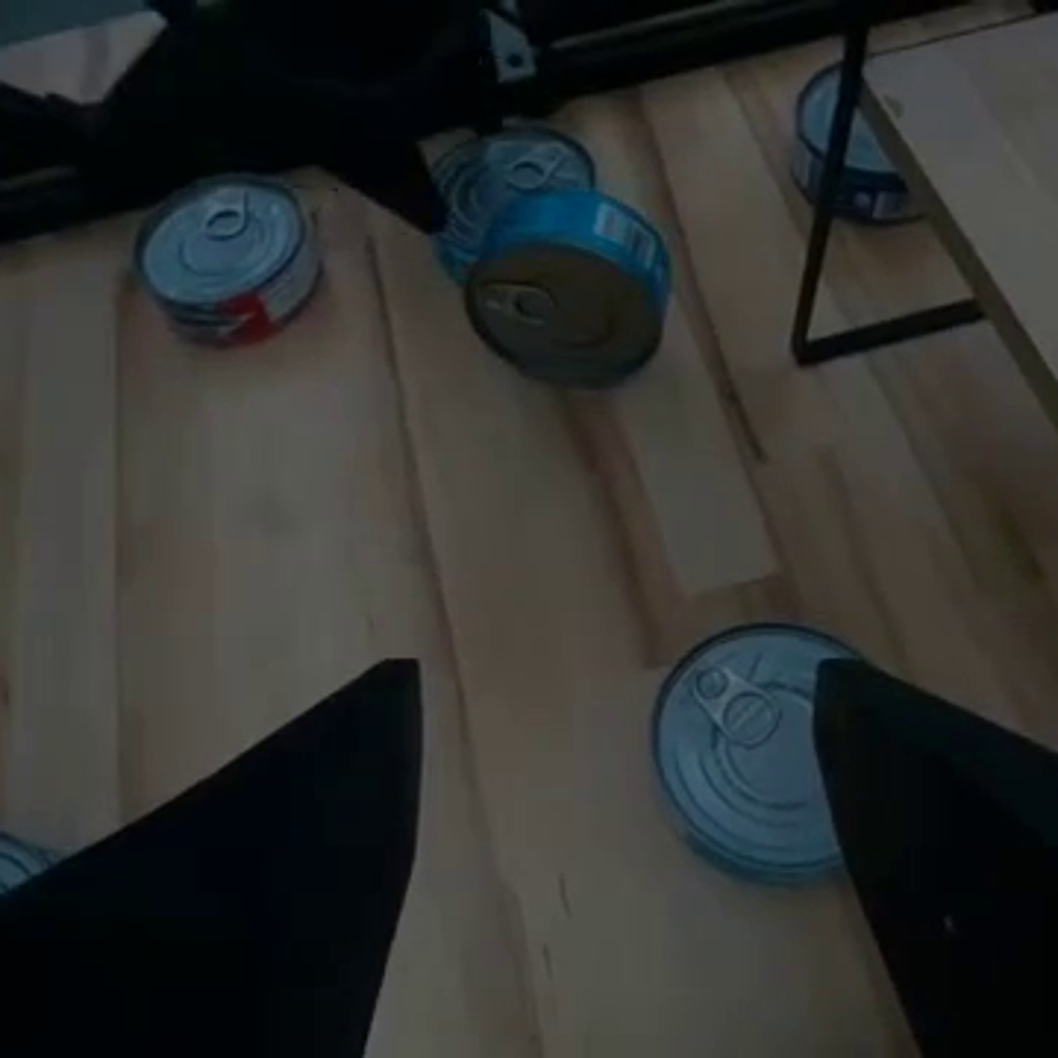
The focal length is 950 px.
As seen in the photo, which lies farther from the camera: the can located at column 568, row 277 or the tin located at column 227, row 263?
The tin

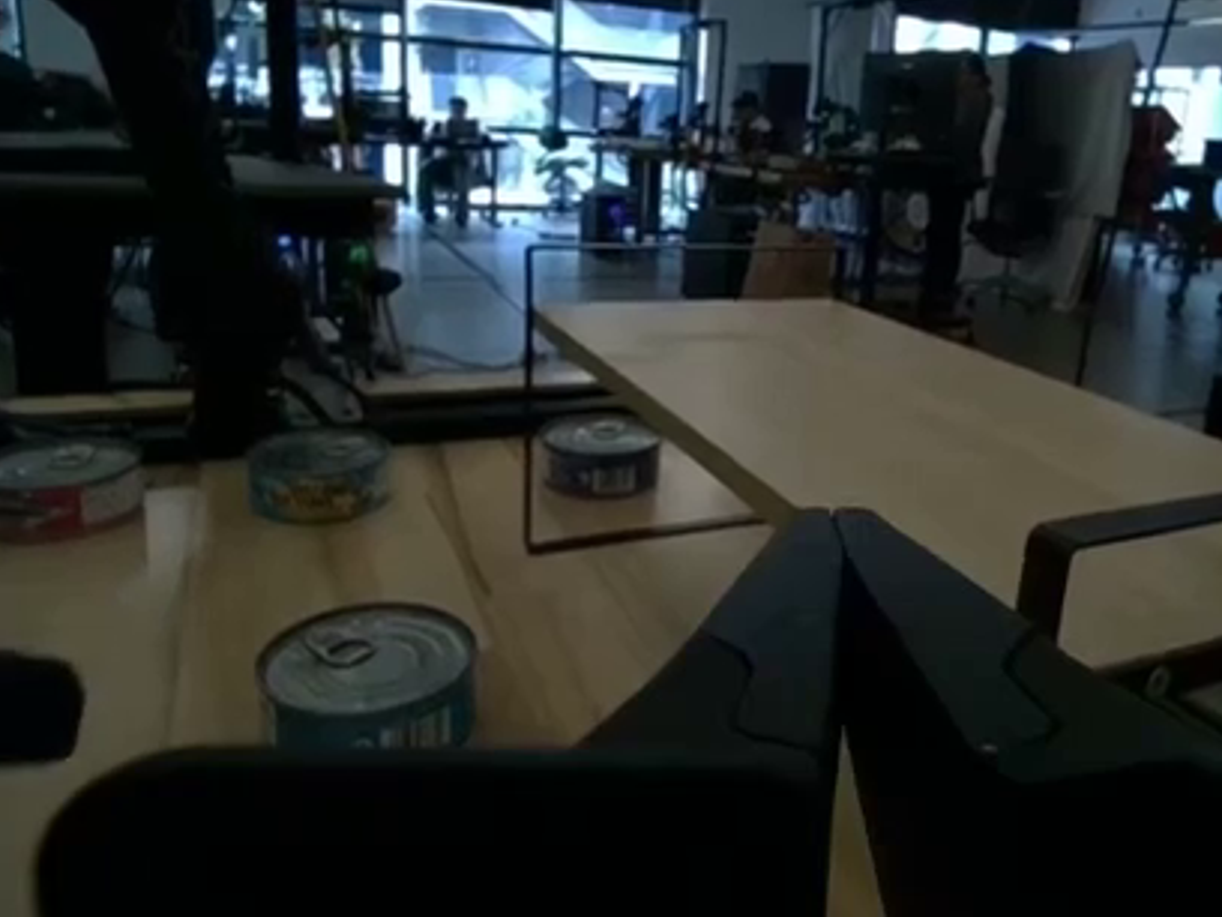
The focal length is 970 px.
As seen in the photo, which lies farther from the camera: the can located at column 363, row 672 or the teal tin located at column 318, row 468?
The teal tin

